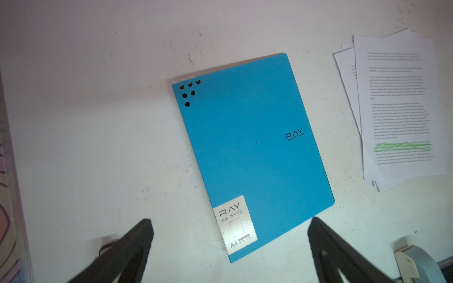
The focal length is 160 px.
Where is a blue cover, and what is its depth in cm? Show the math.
Position in the image: (244, 116)
Endpoints: (228, 68), (283, 233)
Apparent size = √((283 - 228)² + (233 - 68)²) = 174 px
Real size ≈ 31.0 cm
Depth = focal length × real size / apparent size = 160 × 31.0 / 174 = 28.5 cm
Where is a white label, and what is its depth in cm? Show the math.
Position in the image: (235, 223)
Endpoints: (220, 230), (251, 219)
Apparent size = √((251 - 220)² + (230 - 219)²) = 33 px
Real size ≈ 5.9 cm
Depth = focal length × real size / apparent size = 160 × 5.9 / 33 = 28.6 cm
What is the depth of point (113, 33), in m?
0.284
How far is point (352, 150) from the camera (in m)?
0.339
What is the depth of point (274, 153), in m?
0.309
